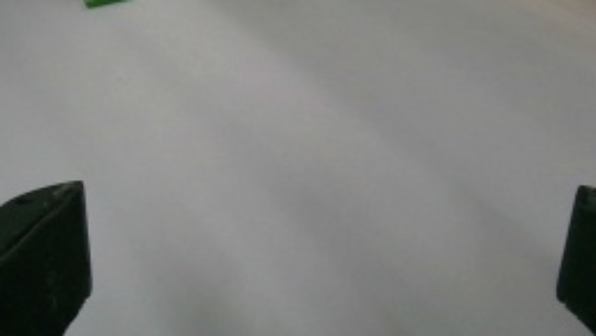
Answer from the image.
Prompt: What's the depth to the spot at pixel (332, 179)?
A) 16.7 cm
B) 67.7 cm
C) 8.3 cm
D) 33.7 cm
Response: A

Prompt: Tell me the distance between the camera and the spot at pixel (590, 17).
A) 21.0 cm
B) 9.7 cm
Response: A

Prompt: What's the additional depth of the spot at pixel (158, 151) compared with the spot at pixel (332, 249)?
A) 1.3 cm
B) 2.7 cm
C) 5.4 cm
D) 0.7 cm
Response: B

Prompt: Find the difference in distance from the camera, the spot at pixel (555, 151) versus the spot at pixel (573, 265).
A) 4.0 cm
B) 32.8 cm
C) 16.2 cm
D) 8.0 cm
Response: D

